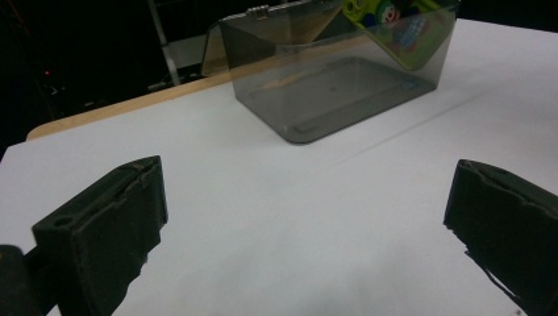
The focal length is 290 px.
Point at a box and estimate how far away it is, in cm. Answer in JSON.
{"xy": [328, 66], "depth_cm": 25.3}
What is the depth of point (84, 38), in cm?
147.3
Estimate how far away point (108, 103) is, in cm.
169.3
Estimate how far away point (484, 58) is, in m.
0.42
